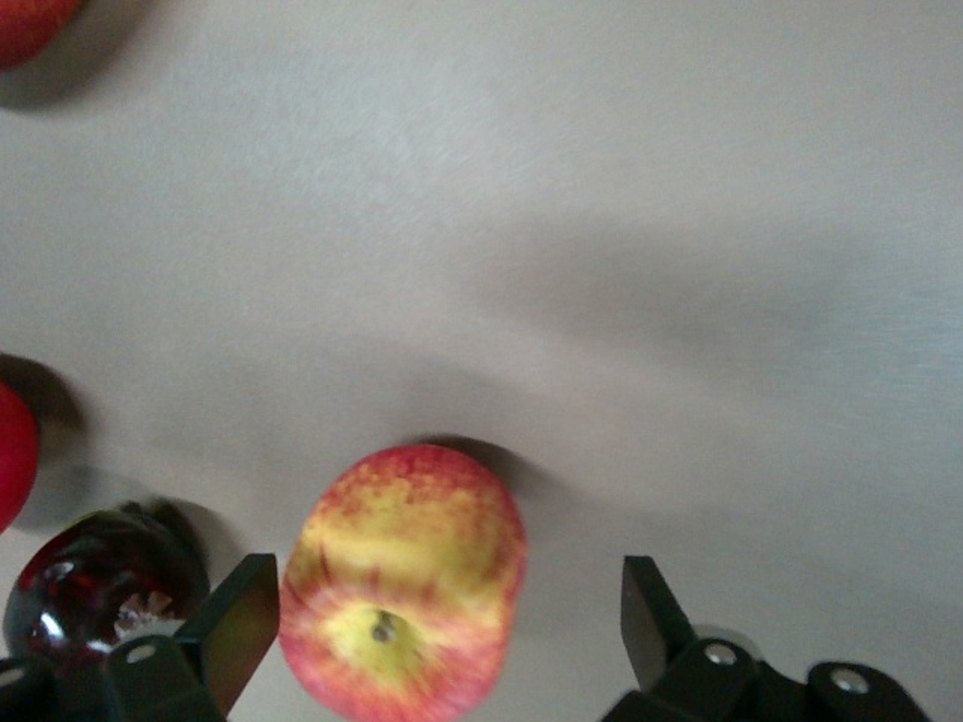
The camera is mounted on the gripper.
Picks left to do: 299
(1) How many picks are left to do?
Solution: 299 picks
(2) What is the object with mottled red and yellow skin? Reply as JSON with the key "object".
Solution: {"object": "apple"}
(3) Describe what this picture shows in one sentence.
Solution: A black two-fingered gripper reaches over a plain grey surface holding a red and yellow apple, a shiny dark red round object, and two red objects cut off at the left edge.
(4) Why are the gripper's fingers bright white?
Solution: They aren't; they're black.
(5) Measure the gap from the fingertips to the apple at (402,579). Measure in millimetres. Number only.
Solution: 28
